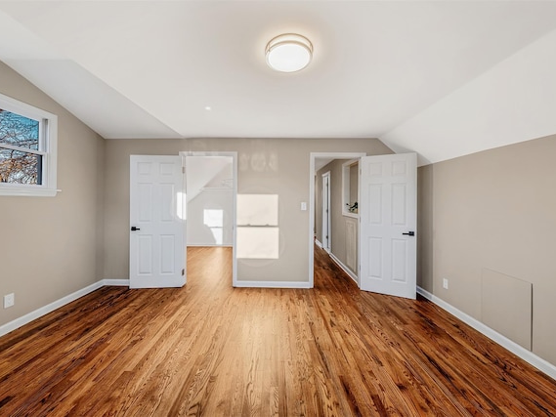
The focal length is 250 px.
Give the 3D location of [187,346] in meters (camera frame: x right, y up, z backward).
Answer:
(-0.81, -1.23, -2.20)

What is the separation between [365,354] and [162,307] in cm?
233

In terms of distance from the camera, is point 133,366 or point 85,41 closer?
point 85,41

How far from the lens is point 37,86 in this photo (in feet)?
8.62

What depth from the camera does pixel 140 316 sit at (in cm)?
275

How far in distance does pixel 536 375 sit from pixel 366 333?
1.20 meters

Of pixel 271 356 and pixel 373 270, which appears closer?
pixel 271 356

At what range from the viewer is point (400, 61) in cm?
180

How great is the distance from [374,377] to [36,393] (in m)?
2.33

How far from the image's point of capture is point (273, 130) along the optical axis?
11.2 ft

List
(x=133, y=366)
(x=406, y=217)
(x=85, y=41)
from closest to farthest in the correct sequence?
(x=85, y=41)
(x=133, y=366)
(x=406, y=217)

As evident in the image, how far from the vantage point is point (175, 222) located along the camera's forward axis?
3.69m

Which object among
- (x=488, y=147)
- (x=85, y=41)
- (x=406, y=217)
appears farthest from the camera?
(x=406, y=217)

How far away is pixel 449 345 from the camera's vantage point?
7.48 ft

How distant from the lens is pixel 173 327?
99.6 inches

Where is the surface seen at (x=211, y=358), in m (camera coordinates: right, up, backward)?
(-0.55, -1.24, -2.04)

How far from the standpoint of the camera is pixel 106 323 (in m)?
2.59

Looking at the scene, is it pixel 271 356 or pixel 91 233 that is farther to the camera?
pixel 91 233

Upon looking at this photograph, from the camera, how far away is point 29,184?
266cm

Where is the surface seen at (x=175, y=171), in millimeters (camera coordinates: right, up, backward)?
(-1532, 554, -3675)

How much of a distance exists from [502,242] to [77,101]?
15.5ft

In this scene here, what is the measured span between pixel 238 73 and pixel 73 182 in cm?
274

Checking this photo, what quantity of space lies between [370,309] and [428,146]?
2103 millimetres
